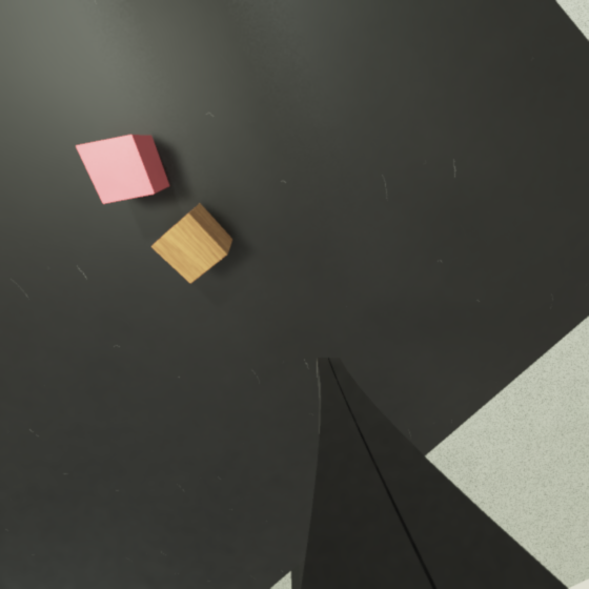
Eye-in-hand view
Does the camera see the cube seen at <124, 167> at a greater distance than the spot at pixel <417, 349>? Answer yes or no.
no
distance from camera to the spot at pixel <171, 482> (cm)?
~41.6 centimeters
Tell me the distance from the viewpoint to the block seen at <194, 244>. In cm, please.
~21.8 centimeters
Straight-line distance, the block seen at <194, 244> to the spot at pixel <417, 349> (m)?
~0.265 meters
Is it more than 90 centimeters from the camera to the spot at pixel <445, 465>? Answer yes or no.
yes
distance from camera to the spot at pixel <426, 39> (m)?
~0.204 meters
